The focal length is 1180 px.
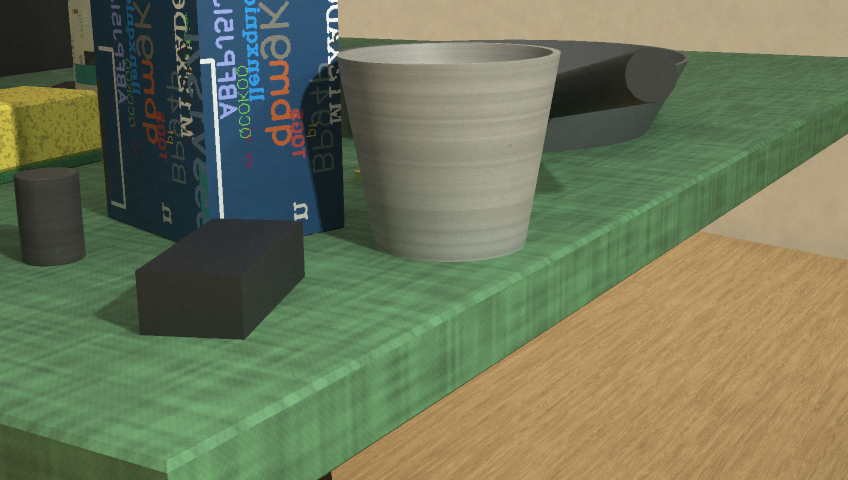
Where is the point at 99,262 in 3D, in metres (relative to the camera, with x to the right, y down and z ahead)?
(-0.125, 0.009, 0.453)

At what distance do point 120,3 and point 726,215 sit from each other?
3873 millimetres

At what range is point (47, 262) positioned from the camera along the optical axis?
1.469 ft

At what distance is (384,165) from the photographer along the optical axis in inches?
17.33

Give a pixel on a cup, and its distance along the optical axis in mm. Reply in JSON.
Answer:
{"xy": [449, 143], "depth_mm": 427}

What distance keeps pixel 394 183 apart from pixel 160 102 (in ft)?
0.341

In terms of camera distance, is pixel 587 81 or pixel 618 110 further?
pixel 618 110

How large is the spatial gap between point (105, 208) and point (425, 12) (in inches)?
182.13

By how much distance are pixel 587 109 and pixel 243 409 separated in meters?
0.283

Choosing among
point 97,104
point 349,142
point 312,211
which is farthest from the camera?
point 349,142

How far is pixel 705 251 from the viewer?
398.9 cm

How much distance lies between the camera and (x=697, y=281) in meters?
3.649

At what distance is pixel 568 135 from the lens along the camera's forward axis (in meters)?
0.663

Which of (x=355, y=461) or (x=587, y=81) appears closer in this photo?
(x=587, y=81)

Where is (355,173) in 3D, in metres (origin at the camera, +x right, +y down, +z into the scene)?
(-0.034, -0.033, 0.588)

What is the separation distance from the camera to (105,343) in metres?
0.362

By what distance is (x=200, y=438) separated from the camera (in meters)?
0.292

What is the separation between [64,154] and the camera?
0.633 metres
